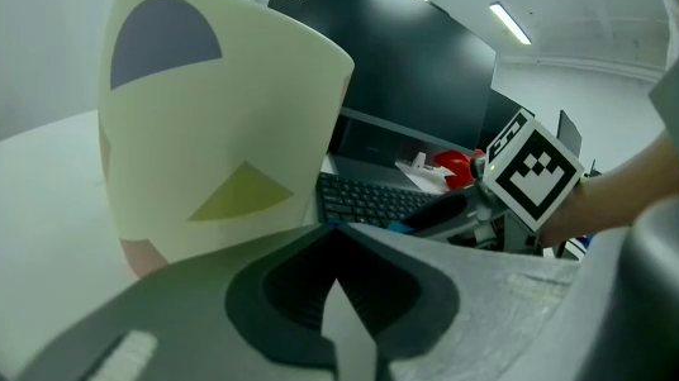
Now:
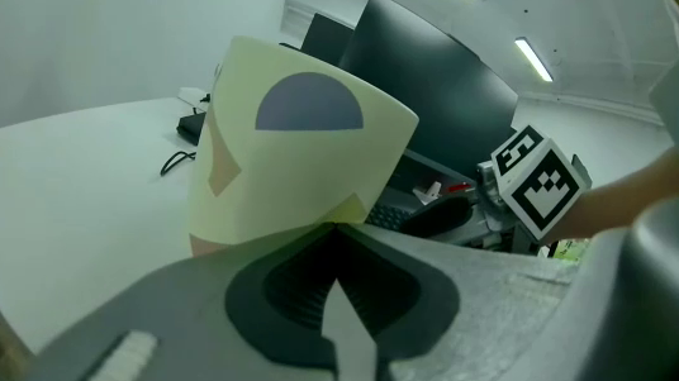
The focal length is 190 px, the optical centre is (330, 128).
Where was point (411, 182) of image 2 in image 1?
[391, 156]
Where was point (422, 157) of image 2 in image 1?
[398, 126]
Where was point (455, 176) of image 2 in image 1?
[438, 143]
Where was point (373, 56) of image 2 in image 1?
[328, 22]
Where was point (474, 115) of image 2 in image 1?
[450, 76]
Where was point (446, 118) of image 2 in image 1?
[419, 81]
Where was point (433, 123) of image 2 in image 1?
[405, 88]
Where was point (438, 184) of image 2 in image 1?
[423, 154]
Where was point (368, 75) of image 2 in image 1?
hidden
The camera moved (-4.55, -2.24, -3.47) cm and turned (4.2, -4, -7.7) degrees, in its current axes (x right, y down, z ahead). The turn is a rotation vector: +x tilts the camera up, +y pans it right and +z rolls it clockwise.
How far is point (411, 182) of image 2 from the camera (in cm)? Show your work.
Match in image 1: (391, 156)
Lens distortion: small
Corrected for the turn = (391, 156) rotated by (-4.2, 4, 7.7) degrees = (402, 180)
Disparity in x = 402 − 411 = -9 px, too small to triangulate
Depth ≈ 52.0 cm
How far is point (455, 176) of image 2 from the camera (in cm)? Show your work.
Match in image 1: (438, 143)
Lens distortion: too large to triangulate
Depth ≈ 43.8 cm
